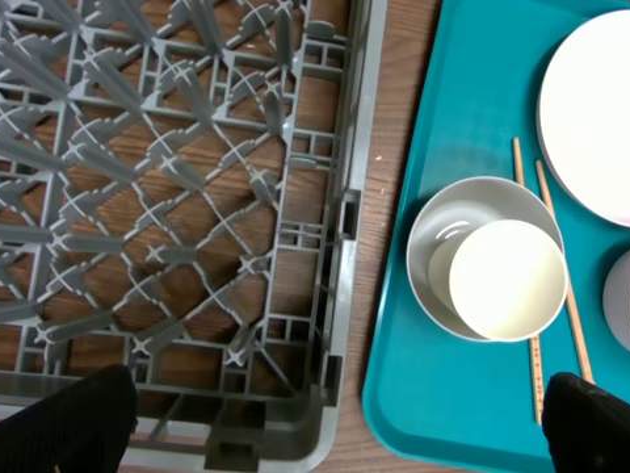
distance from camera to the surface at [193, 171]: 280 mm.
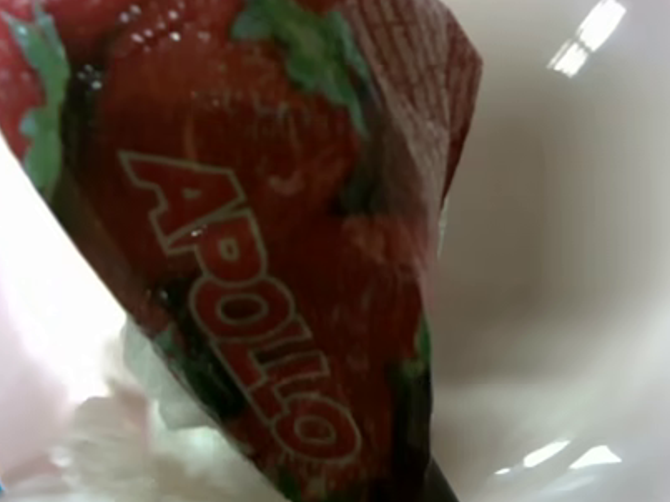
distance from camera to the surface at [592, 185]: 97 mm.
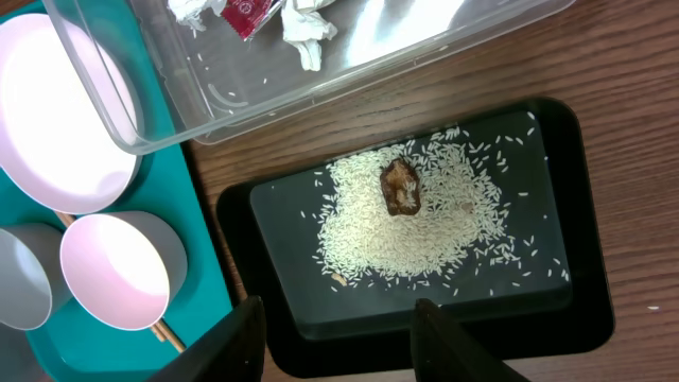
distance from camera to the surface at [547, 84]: 243 mm.
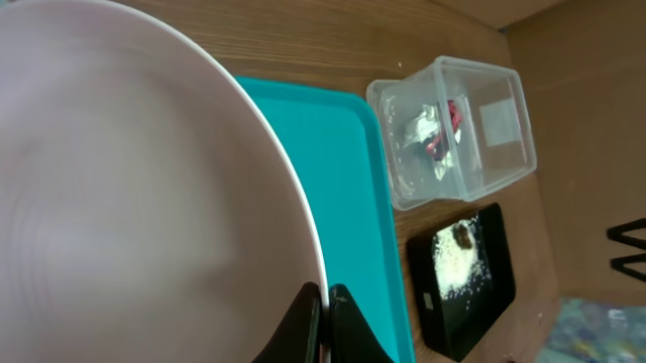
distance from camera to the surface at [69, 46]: 104 mm.
